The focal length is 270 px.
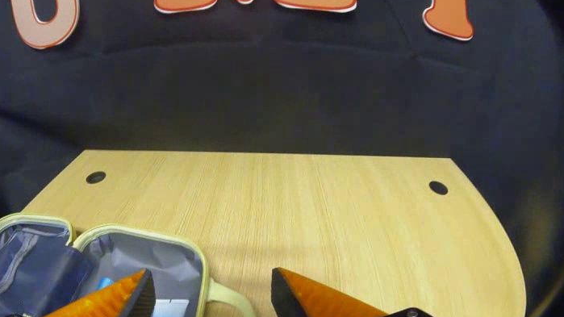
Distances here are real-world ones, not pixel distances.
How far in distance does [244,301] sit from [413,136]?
562 mm

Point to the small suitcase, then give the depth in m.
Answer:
(84, 262), 0.266 m

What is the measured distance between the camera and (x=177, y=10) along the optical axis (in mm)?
360

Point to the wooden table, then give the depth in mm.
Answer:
[334,222], 469 mm

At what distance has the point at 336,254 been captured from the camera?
0.405 m

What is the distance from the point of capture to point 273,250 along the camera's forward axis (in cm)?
40.2

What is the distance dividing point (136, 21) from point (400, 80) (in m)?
0.535

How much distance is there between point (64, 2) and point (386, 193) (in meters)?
0.837

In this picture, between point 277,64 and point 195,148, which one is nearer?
point 277,64

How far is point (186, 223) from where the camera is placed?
43.0 cm

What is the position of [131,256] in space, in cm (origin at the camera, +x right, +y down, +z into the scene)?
(-22.7, 18.0, 33.1)

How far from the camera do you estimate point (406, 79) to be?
48.6 centimetres

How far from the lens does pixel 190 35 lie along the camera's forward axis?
15.72 inches

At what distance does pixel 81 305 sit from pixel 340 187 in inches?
20.83

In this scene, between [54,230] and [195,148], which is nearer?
[54,230]

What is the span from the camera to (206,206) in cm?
47.2

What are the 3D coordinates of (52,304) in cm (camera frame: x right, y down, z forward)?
(-26.8, 21.5, 17.5)

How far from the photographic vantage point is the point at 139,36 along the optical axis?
0.385 metres

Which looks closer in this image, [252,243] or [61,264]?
[61,264]
